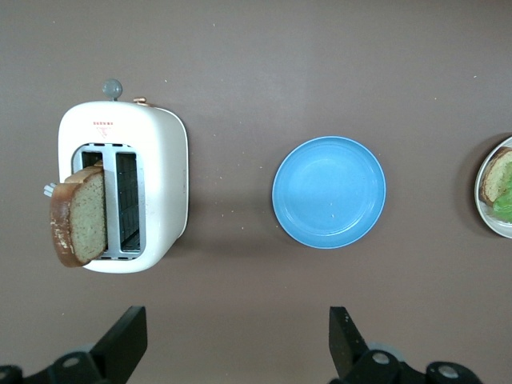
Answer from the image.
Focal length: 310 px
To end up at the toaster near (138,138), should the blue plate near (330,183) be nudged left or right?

Left.

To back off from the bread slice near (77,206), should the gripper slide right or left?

Right.

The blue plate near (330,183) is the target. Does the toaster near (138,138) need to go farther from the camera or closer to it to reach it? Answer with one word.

Farther.

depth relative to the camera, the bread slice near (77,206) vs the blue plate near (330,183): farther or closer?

Closer.

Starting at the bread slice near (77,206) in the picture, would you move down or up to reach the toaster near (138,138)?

Up.

